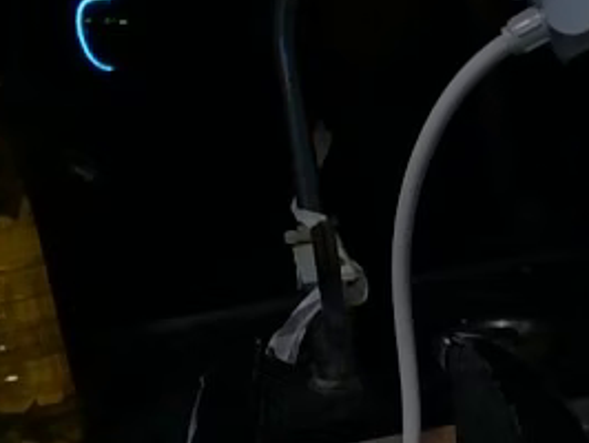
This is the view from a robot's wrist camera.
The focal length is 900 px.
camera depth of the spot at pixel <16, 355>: 0.52 m
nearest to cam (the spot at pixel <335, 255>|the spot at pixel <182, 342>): The spot at pixel <335, 255>
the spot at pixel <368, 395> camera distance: 0.52 m
